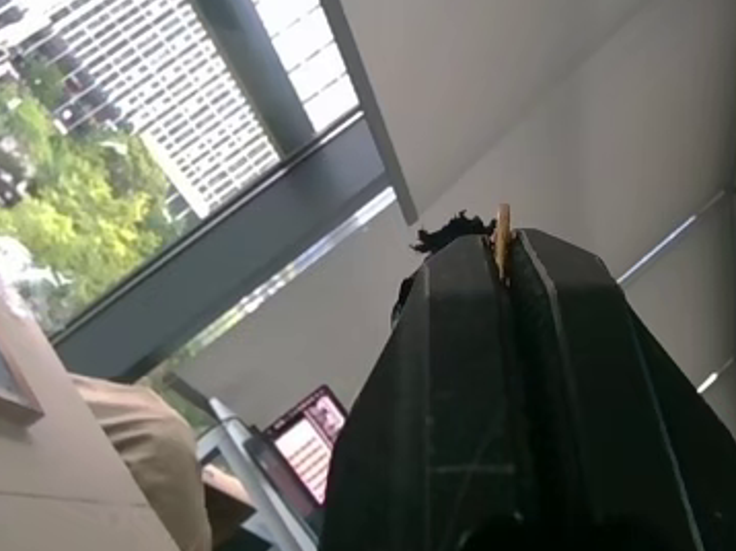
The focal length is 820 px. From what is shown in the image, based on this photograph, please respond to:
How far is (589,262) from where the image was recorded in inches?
3.29

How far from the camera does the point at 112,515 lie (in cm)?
65.7

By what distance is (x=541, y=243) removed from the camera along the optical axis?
9.0 cm

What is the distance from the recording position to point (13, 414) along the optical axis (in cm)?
59.4

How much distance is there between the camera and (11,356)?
65.9 centimetres

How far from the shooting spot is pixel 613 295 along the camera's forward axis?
0.07m

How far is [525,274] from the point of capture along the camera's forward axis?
85mm

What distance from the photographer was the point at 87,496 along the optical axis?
0.64 meters
